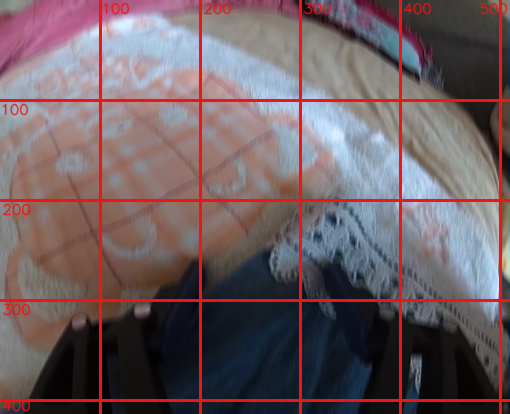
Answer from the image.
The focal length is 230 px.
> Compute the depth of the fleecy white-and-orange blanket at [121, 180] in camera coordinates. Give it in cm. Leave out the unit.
12.8
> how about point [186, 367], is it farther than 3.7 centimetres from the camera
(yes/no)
Yes
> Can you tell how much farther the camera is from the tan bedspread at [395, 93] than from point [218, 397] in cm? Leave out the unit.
25.0
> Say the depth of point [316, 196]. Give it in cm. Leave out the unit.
14.7
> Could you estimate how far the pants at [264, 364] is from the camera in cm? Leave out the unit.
8.1
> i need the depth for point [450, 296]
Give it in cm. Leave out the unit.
9.5
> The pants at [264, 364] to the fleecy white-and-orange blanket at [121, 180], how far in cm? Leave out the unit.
13.0
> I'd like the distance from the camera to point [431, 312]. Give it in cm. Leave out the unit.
9.0
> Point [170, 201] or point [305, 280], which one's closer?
point [305, 280]
